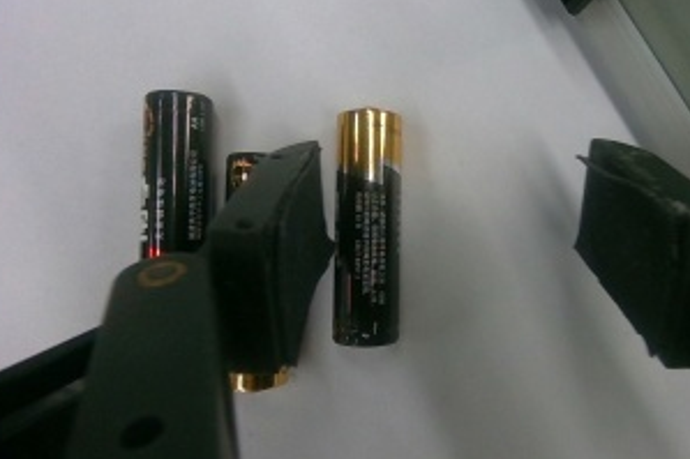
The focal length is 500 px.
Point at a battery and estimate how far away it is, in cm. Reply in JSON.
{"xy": [368, 171], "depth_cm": 10.3}
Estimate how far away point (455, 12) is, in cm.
11.8
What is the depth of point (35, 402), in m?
0.06
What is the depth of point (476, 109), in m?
0.12
